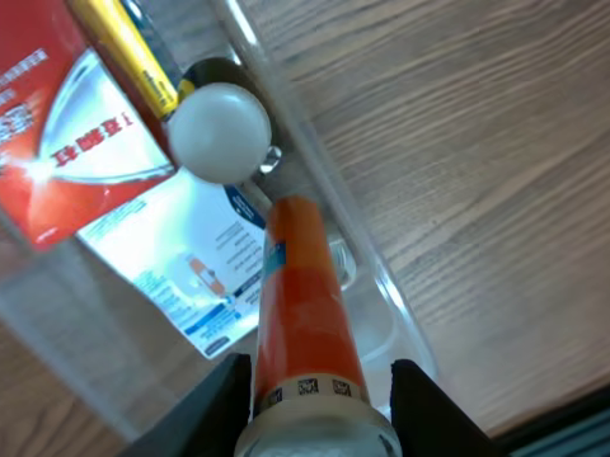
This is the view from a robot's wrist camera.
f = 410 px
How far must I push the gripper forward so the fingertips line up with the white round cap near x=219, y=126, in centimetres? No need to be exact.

The white round cap near x=219, y=126: 5 cm.

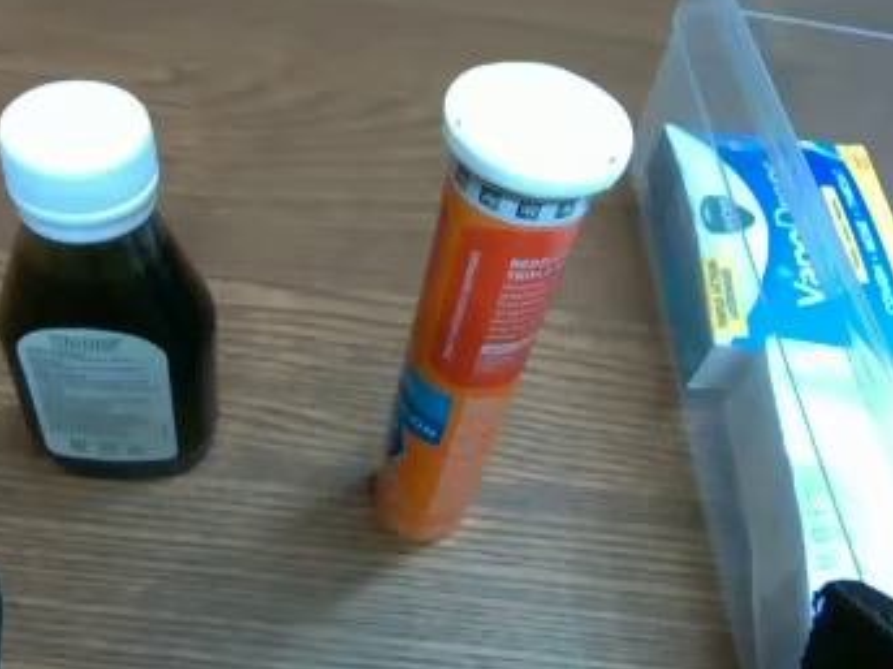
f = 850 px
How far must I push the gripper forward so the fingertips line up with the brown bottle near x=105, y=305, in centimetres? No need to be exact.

The brown bottle near x=105, y=305: 10 cm.

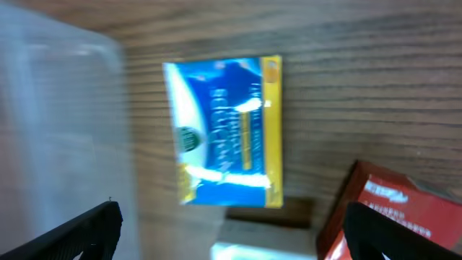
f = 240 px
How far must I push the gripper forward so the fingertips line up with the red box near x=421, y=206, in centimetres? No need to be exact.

The red box near x=421, y=206: 5 cm.

